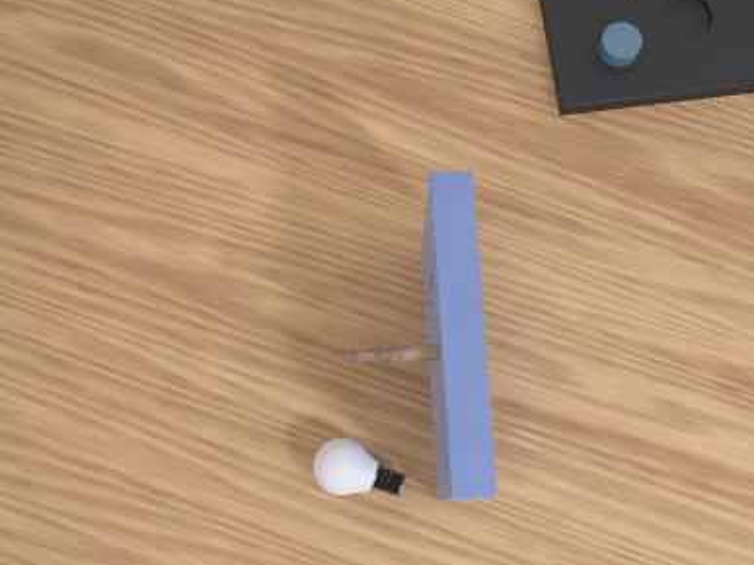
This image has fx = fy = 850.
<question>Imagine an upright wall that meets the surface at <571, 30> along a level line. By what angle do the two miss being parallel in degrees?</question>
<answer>90</answer>
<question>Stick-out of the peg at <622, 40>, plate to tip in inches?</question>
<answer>0.4</answer>
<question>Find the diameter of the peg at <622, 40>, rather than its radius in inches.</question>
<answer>1.0</answer>
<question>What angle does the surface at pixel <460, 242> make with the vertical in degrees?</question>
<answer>90</answer>
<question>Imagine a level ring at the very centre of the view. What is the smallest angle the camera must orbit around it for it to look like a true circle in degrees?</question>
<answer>15</answer>
